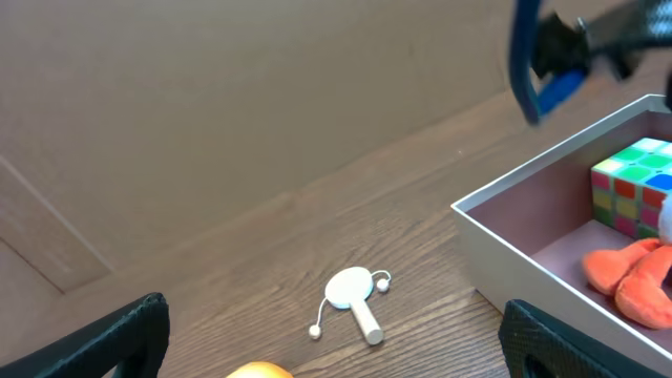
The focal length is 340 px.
> Along the gripper's pointing direction, would the cube @ (631, 177) lie beyond a 10 inches advance? (Y/N)
N
> How far must the arm move sideways so the gripper is aligned with the cube @ (631, 177)? Roughly is fine. Tell me briefly.
My estimate is 9 inches to the right.
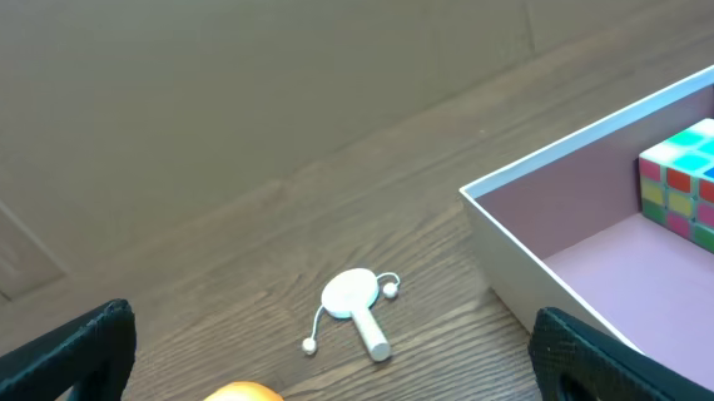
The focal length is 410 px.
> Along the gripper's pointing direction, would the cube @ (687, 167) lie beyond a 9 inches advance? (Y/N)
N
> How far must the arm move sideways so the gripper is aligned with the cube @ (687, 167)? Roughly is fine. Tell me briefly.
My estimate is 8 inches to the right.
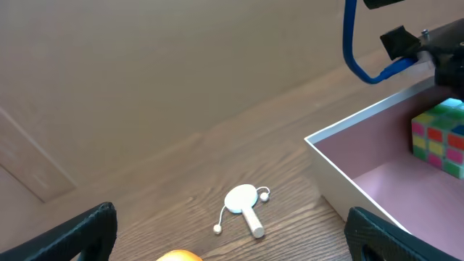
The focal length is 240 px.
> Along the gripper's pointing direction, would the cube @ (437, 126) lie beyond a 8 inches advance? (Y/N)
N
> How far must the arm move sideways so the gripper is aligned with the cube @ (437, 126)? Roughly is fine. Tell me briefly.
My estimate is 8 inches to the right.
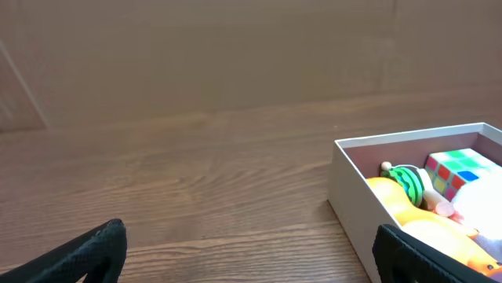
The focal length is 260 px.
> Along the gripper's pointing direction, would the cube @ (456, 167) lie beyond a 4.9 inches advance? (Y/N)
Y
> How far must the arm move sideways so the gripper is aligned with the cube @ (456, 167)? Roughly is fine. Tell me briefly.
My estimate is 9 inches to the right.
